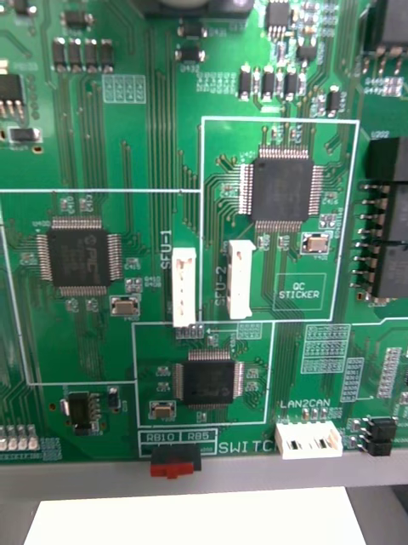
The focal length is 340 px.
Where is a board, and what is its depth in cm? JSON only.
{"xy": [110, 179], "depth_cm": 5.3}
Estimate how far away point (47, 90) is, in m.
0.049
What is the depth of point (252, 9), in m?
0.047
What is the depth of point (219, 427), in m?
0.070
